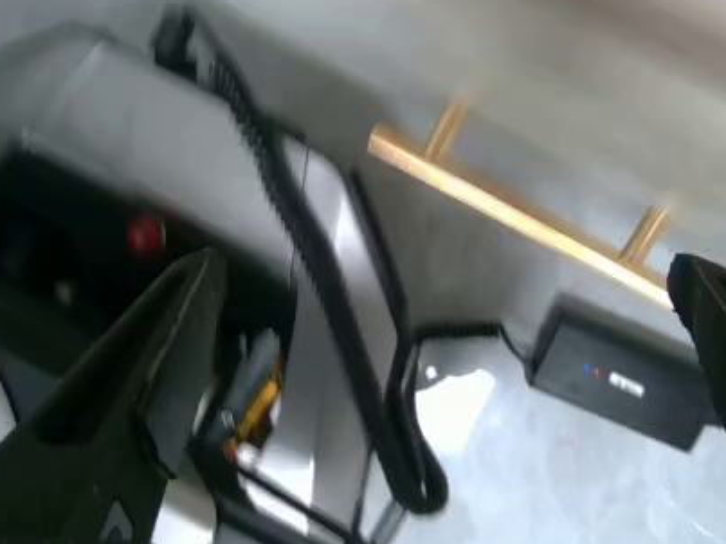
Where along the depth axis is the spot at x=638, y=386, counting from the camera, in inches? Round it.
From the viewpoint of this photo, the spot at x=638, y=386 is 26 in away.
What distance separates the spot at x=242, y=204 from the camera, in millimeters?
Relative to the camera, the spot at x=242, y=204 sits at a depth of 482 mm.
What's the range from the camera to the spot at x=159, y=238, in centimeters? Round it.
From the lens, the spot at x=159, y=238 is about 51 cm away.
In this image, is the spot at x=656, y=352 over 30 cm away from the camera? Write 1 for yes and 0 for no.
1
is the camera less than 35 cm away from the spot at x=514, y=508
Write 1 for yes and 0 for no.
0
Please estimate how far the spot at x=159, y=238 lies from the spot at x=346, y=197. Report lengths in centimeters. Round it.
The segment joining the spot at x=159, y=238 and the spot at x=346, y=197 has a length of 16 cm.
